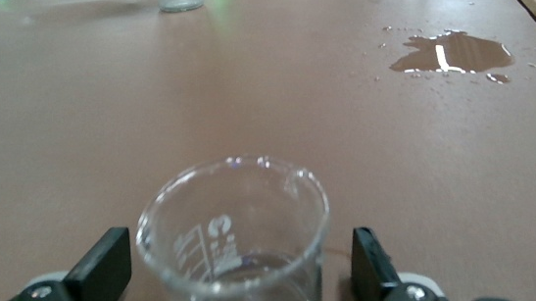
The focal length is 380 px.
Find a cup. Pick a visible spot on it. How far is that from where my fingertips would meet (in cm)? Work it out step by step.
Where the fingertips would meet: at (245, 237), depth ≈ 16.4 cm
Cup: at (231, 234), depth ≈ 16.7 cm
Forward = object depth − fingertip depth = 16.7 − 16.4 = 0.3 cm
Right of the fingertips ≈ -0.6 cm
Down from the fingertips ≈ 0.0 cm
Total distance = √(forward² + right² + down²) = √(0.3² + (-0.6)² + 0.0²) = 0.7 cm
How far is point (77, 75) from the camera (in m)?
0.353
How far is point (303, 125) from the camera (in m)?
0.248
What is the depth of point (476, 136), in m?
0.223
